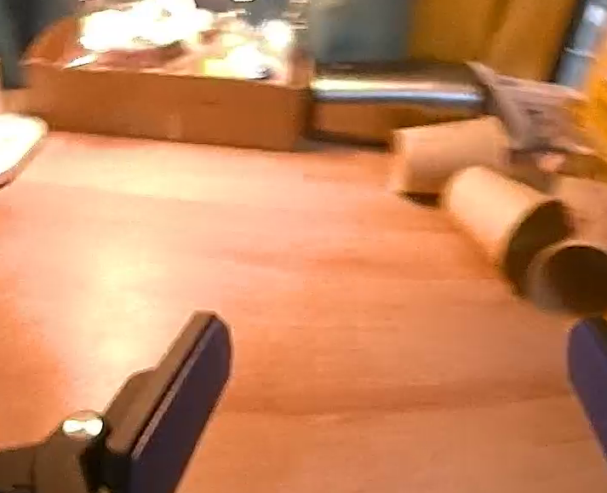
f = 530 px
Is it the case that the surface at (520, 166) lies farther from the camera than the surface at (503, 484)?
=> yep
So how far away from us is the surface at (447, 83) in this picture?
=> around 45.4 cm
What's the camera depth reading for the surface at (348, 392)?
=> around 27.1 cm
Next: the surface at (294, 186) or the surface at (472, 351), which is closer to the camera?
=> the surface at (472, 351)
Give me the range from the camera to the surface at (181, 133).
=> around 44.5 cm
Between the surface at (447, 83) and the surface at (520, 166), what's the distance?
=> around 10.9 cm
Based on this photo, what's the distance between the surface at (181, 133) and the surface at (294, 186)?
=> around 11.5 cm
